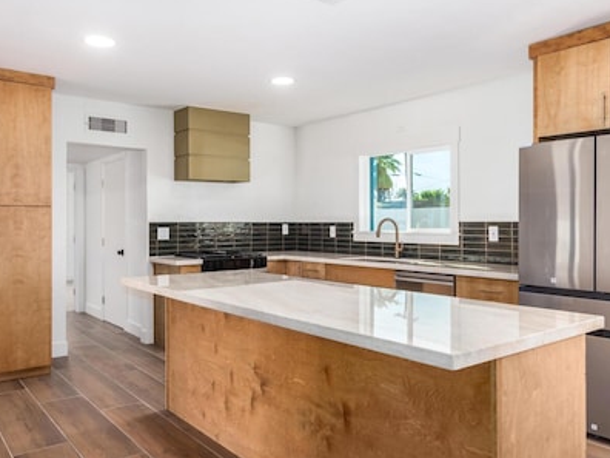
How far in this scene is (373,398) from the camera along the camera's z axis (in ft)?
6.71

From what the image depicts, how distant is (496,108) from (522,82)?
28cm

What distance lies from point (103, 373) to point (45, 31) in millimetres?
2566

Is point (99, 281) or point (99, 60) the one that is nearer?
point (99, 60)

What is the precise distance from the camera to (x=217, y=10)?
2918 millimetres

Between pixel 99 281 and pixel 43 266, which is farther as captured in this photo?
pixel 99 281

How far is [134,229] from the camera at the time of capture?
18.1 ft

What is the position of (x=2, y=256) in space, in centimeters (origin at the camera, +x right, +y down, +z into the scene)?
(-230, 21, 402)

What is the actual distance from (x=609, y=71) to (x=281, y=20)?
1889 millimetres

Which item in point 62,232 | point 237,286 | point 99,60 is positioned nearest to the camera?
point 237,286

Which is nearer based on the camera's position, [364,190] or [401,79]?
[401,79]

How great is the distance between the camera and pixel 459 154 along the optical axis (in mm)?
4729

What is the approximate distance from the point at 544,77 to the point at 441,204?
1706 mm

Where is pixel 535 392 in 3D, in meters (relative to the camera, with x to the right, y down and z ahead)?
(0.71, 0.50, 1.71)

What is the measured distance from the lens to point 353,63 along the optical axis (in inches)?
154

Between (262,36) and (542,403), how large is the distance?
2571 millimetres

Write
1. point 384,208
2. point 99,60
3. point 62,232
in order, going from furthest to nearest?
point 384,208 > point 62,232 > point 99,60

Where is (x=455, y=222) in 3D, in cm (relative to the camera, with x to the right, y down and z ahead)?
(130, -6, 476)

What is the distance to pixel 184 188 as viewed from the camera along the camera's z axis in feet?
18.4

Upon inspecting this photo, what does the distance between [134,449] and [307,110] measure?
146 inches

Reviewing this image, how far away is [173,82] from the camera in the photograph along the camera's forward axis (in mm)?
4390

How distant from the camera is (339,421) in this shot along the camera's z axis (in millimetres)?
2178

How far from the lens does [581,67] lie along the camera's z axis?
3.25 meters
